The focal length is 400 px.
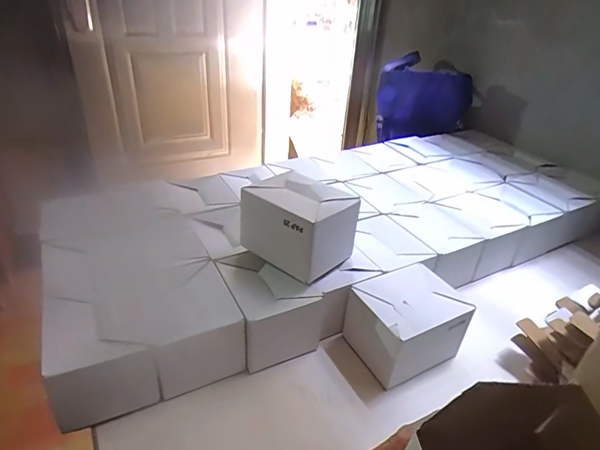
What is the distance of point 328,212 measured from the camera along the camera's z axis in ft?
1.462

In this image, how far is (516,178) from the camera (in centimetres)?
78.1

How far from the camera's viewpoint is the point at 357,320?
0.487 meters

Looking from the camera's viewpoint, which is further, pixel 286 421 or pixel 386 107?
pixel 386 107

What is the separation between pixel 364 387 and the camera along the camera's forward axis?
0.472 metres

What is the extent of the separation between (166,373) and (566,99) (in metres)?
0.893

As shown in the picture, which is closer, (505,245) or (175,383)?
(175,383)

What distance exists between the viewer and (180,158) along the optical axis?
90.61 inches

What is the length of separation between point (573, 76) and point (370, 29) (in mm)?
707

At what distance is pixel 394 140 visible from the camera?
0.916 m

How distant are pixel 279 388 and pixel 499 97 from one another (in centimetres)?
90.9

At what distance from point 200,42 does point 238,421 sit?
7.026ft

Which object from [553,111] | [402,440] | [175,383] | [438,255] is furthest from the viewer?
[553,111]

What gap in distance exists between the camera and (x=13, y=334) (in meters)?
0.325

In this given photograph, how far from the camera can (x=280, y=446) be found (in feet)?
1.410

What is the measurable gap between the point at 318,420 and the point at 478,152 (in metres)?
0.696

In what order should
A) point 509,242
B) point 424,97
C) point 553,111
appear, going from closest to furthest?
point 509,242, point 553,111, point 424,97

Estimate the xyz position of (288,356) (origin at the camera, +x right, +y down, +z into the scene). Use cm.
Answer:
(-1.4, 15.8, 47.9)

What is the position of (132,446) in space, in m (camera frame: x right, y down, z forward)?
(-0.172, 0.226, 0.411)

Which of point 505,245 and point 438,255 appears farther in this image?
point 505,245

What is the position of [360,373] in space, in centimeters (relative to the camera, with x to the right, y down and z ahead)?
(7.3, 17.9, 48.5)

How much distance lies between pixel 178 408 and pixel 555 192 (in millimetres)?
717

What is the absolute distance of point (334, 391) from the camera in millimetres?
440
